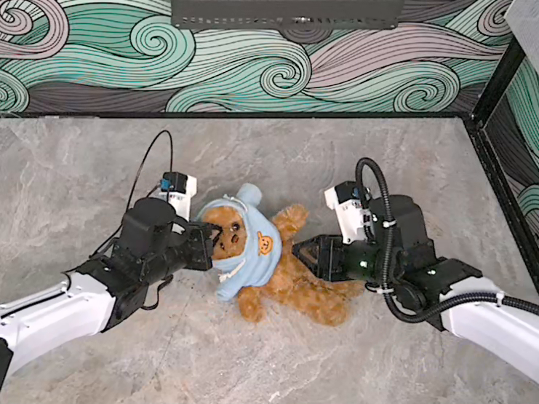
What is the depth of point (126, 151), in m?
1.171
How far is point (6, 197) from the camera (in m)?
1.088
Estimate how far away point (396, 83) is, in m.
1.216
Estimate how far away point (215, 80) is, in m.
1.206
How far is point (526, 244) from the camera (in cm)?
105.6
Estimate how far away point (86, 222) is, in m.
1.053
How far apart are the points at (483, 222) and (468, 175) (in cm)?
12.4
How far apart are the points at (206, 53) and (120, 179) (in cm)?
32.9
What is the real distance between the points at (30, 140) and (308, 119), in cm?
64.0
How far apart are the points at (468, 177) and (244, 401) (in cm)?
67.3
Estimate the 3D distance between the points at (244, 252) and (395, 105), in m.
0.636
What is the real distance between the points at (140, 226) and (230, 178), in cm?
47.6
